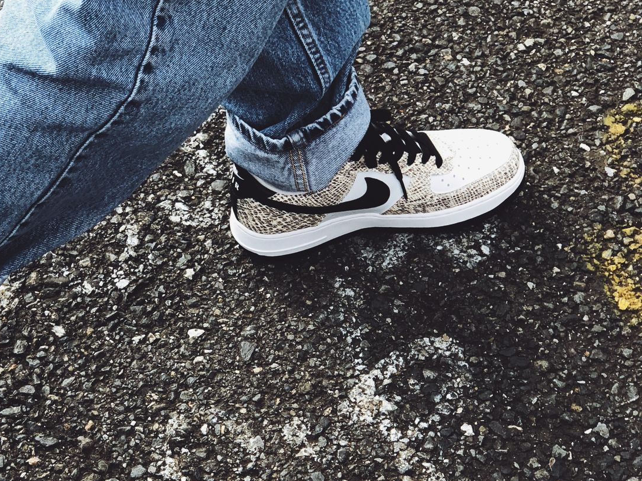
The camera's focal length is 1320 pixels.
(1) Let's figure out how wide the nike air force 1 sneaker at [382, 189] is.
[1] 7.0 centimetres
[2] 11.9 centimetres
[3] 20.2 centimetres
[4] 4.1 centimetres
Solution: 2
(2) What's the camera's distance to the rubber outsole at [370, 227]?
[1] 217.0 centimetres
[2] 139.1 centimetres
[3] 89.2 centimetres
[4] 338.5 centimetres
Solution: 2
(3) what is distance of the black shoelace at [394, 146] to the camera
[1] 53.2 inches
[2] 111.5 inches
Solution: 1
